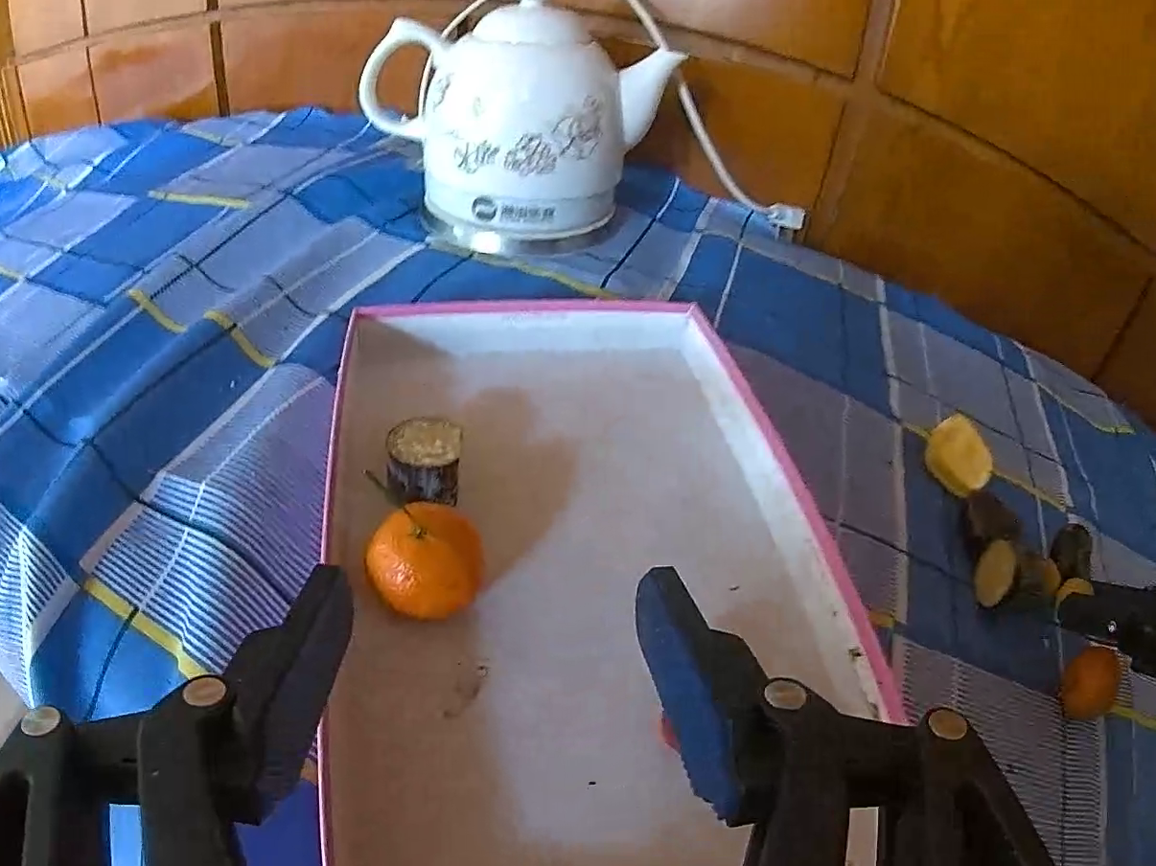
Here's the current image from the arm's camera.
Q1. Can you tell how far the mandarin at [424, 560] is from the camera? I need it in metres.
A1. 0.187 metres

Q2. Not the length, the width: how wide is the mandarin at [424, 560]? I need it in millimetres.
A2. 40 millimetres

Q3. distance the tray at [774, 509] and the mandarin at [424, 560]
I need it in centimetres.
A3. 15.3 centimetres

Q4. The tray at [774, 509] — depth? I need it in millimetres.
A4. 235 millimetres

